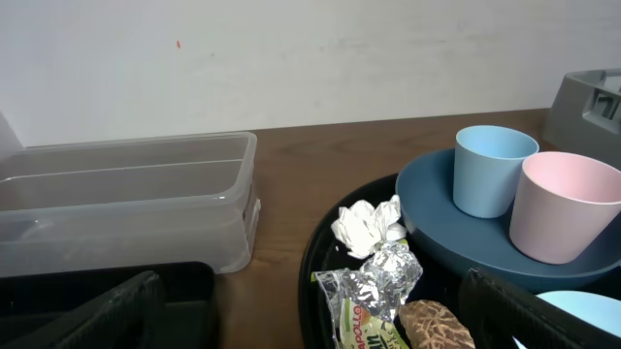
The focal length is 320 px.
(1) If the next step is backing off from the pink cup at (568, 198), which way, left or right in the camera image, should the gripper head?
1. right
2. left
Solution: 2
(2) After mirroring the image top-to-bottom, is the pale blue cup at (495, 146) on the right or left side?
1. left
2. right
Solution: 2
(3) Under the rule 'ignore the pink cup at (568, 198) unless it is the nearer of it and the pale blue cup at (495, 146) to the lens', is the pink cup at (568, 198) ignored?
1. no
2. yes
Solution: 1
